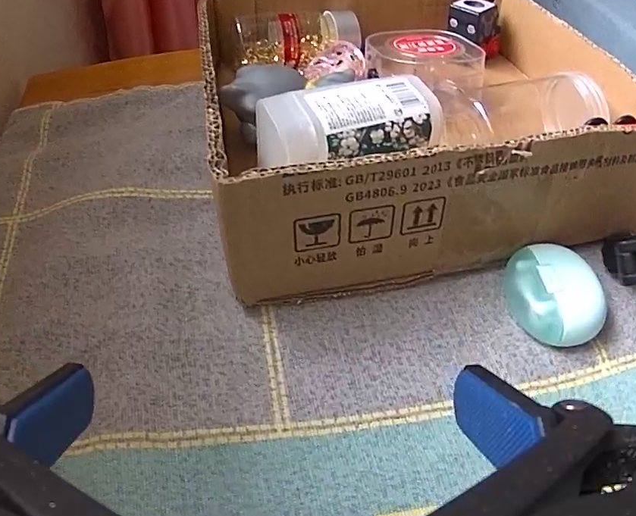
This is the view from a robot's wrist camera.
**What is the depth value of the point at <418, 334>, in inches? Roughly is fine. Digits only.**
10

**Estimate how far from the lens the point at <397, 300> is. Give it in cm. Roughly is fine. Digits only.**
27

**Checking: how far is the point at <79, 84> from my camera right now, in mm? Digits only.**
436

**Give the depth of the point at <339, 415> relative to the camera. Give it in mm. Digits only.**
230

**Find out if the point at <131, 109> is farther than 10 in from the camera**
yes

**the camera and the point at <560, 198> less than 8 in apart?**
no

